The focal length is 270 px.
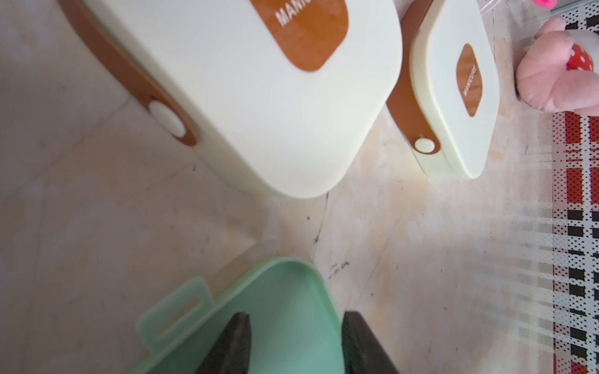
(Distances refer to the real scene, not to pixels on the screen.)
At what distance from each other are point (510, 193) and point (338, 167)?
0.34 metres

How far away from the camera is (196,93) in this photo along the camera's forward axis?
0.208ft

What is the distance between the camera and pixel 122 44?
2.31 inches

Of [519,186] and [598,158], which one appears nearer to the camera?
[519,186]

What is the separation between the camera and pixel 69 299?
0.07m

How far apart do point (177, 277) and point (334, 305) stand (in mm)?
70

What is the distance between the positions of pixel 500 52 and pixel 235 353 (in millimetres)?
396

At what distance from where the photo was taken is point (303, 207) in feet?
0.40

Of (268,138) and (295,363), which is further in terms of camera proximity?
(295,363)

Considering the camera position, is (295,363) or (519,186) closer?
(295,363)

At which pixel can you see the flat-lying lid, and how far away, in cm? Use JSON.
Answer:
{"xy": [280, 302], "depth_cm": 10.9}

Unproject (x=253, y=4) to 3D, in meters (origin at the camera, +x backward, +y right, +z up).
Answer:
(-0.073, -0.013, 0.048)

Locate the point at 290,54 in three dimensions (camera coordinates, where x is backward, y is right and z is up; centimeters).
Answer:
(-8.2, -0.3, 3.9)

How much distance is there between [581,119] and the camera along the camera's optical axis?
546 mm

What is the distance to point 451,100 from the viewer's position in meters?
0.16

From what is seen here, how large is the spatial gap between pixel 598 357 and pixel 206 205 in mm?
788

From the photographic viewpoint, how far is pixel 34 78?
6.4cm

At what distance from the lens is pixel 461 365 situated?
0.785 ft
